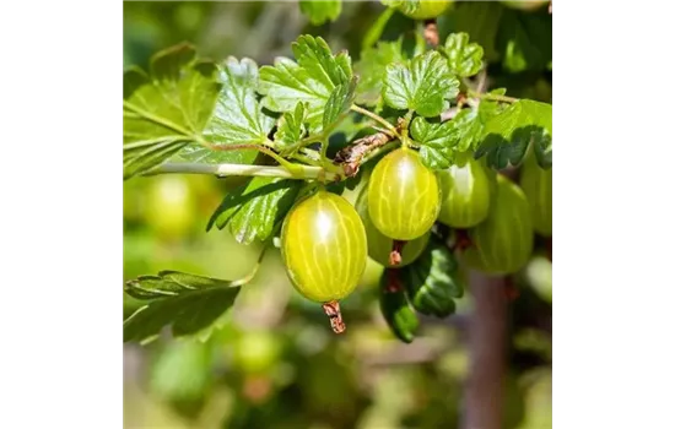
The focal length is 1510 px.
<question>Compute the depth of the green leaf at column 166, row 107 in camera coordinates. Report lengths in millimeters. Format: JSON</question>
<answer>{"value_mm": 307}</answer>
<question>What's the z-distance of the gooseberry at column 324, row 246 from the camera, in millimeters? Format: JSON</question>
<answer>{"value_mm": 286}</answer>
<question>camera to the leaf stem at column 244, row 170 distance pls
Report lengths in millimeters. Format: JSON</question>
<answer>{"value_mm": 292}</answer>
